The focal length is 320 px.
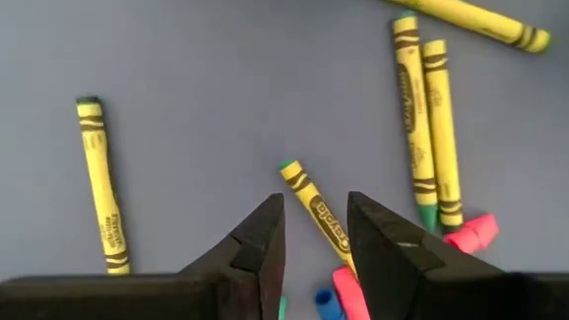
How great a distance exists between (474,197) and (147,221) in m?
0.15

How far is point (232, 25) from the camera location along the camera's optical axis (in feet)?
0.44

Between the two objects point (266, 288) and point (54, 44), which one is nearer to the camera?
point (266, 288)

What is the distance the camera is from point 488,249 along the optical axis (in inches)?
5.66

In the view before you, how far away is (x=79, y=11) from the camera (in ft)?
0.44

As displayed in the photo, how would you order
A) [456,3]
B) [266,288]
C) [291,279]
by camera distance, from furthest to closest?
[291,279] → [456,3] → [266,288]

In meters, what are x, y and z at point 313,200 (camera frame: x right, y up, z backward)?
(0.012, -0.017, -0.135)

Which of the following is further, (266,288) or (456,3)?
(456,3)

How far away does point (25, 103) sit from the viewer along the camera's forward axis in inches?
5.45

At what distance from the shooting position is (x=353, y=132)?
0.455 ft

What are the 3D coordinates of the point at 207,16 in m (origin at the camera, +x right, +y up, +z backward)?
(-0.032, 0.060, -0.134)

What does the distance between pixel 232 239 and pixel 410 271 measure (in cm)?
3.8

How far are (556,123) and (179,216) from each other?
169 mm

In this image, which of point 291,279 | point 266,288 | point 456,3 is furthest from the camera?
point 291,279

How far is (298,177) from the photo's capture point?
134mm

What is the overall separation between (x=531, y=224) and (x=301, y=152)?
4.25 inches

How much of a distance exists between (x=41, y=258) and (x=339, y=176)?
0.14m

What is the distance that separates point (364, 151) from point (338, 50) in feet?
0.14

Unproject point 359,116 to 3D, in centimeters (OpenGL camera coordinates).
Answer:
(3.2, 1.9, -13.8)

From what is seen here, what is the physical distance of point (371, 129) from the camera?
0.14 metres

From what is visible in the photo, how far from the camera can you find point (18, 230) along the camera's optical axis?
0.14 metres

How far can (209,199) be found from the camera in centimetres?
14.2

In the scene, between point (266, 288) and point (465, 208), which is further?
point (465, 208)
